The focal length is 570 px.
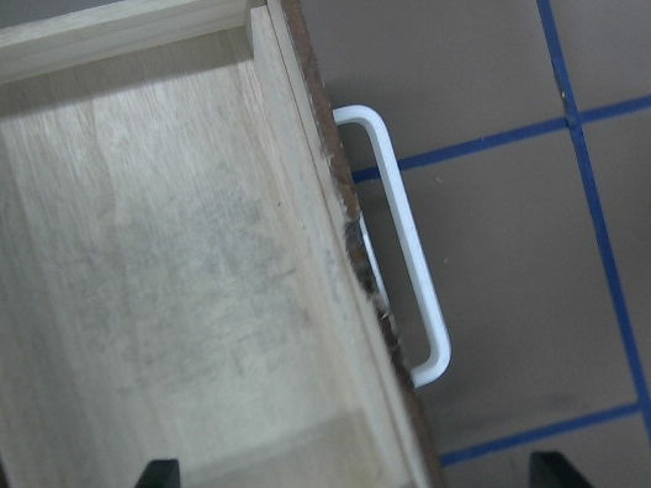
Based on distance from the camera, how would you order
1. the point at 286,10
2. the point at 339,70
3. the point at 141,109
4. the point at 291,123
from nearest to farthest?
1. the point at 286,10
2. the point at 291,123
3. the point at 141,109
4. the point at 339,70

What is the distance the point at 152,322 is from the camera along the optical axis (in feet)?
1.095

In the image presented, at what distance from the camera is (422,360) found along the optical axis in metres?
0.456

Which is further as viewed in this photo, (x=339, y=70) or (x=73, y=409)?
(x=339, y=70)

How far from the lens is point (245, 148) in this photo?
0.343m

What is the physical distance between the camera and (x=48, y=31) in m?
0.284

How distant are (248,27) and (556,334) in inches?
12.93

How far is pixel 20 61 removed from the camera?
0.301m

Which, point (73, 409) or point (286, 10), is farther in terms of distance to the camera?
point (73, 409)

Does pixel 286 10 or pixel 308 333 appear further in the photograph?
pixel 308 333

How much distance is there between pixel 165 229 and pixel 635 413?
0.397 meters

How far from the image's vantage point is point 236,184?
1.122 feet

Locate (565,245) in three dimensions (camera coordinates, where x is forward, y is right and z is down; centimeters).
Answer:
(45.8, 18.9, 0.2)

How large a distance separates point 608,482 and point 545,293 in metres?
0.165

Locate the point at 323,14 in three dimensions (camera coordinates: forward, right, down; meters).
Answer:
(0.445, -0.002, -0.176)

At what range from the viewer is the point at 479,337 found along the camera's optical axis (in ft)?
1.506

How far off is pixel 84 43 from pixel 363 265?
0.620 ft

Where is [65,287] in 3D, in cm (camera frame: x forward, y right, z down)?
(32.6, -15.0, 2.5)

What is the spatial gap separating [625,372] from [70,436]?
1.356ft

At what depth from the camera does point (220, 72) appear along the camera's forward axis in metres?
0.340

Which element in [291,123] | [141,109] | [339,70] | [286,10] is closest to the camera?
[286,10]

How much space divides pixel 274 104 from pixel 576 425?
35.2 cm

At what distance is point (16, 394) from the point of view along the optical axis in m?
0.322
